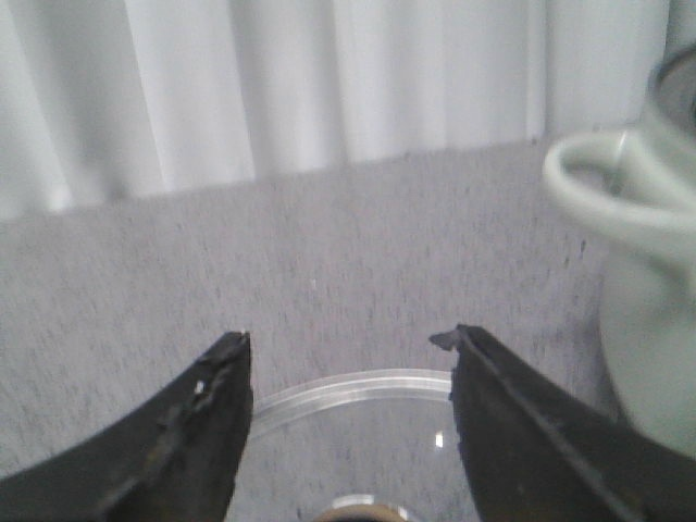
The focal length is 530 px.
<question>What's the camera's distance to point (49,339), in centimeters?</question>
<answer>Looking through the camera, point (49,339) is about 34.5 cm away.</answer>
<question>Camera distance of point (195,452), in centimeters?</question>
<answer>The camera sees point (195,452) at a depth of 7.7 cm.</answer>
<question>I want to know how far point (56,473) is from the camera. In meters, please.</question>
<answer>Point (56,473) appears at a camera distance of 0.062 m.</answer>
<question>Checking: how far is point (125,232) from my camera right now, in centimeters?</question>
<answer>From the lens, point (125,232) is about 47.2 cm away.</answer>
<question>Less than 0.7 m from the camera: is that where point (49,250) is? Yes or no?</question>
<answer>Yes</answer>
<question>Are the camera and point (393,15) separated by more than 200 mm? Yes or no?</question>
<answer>Yes</answer>
